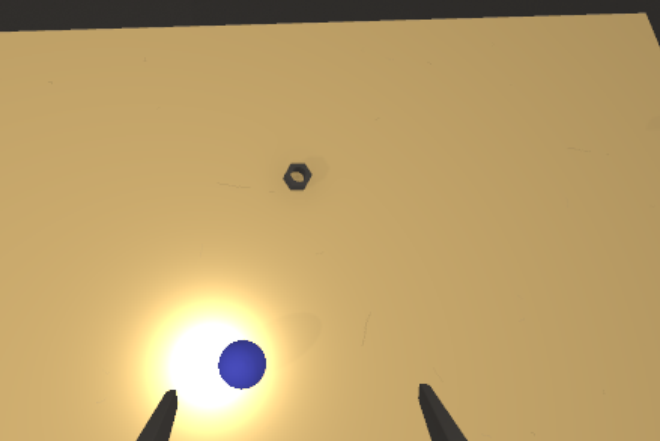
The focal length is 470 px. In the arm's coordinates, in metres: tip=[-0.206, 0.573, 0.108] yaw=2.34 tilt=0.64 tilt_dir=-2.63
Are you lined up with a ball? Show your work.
Ball: pixel (242, 364)
Spot straight below the gripper: (248, 378)
Error right in the image ≈ -0.003 m
Error up in the image ≈ 0.007 m
Image right, in the arm's axes = (cos(yaw), sin(yaw)) = (cos(2.34), sin(2.34)) = (-0.696, 0.718)
Image up, in the arm's axes = (-sin(yaw), cos(yaw)) = (-0.718, -0.696)
Move = error right · image right + error up · image up = -0.003 · (-0.696, 0.718) + 0.007 · (-0.718, -0.696) = (-0.003, -0.007) m
Goal = tip + move = (-0.206, 0.573) + (-0.003, -0.007) = (-0.209, 0.566) m
Length of the move = √((-0.003)² + (-0.007)²) = 0.008 m
Lined up (within 0.02 m)? 0.008 < 0.02, so yes
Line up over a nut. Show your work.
Nut: pixel (301, 170)
Spot straight below the gripper: (248, 378)
Error right in the image ≈ 0.037 m
Error up in the image ≈ 0.131 m
Image right, in the arm's axes = (cos(yaw), sin(yaw)) = (cos(2.34), sin(2.34)) = (-0.696, 0.718)
Image up, in the arm's axes = (-sin(yaw), cos(yaw)) = (-0.718, -0.696)
Move = error right · image right + error up · image up = 0.037 · (-0.696, 0.718) + 0.131 · (-0.718, -0.696) = (-0.120, -0.065) m
Goal = tip + move = (-0.206, 0.573) + (-0.120, -0.065) = (-0.326, 0.508) m
Length of the move = √((-0.120)² + (-0.065)²) = 0.136 m
Lined up already (within 0.02 m)? 0.136 ≥ 0.02, so no
